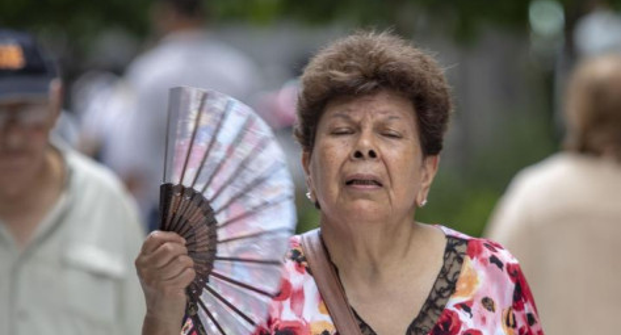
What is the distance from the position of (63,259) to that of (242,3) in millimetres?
12744

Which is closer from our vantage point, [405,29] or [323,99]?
[323,99]

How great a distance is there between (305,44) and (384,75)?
54341mm

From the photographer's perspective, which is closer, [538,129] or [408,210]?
[408,210]

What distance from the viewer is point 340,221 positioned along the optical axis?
581 centimetres

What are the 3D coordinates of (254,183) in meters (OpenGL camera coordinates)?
(-0.10, -0.03, -5.62)

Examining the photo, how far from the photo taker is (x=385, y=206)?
18.9 ft

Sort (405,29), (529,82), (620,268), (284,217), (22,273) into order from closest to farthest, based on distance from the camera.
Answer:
(284,217) < (22,273) < (620,268) < (405,29) < (529,82)

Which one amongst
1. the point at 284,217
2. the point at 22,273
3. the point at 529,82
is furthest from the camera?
the point at 529,82

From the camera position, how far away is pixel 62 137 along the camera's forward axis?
43.3ft

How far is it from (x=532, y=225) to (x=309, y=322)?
5634 millimetres

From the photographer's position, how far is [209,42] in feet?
55.3

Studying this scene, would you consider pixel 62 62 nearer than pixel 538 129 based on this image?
No

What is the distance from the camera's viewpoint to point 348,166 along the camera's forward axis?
18.8 ft

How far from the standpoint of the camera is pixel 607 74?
36.6 ft

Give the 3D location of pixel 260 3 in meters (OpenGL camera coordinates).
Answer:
(-0.32, 1.04, -20.32)

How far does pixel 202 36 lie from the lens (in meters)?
16.7

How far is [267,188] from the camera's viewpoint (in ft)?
18.5

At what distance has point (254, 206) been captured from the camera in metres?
5.60

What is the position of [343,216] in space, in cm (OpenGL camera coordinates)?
(6, -9, -576)

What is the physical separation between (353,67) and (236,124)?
0.32 m

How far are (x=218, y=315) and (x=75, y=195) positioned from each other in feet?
11.6

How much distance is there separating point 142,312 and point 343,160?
3536 millimetres
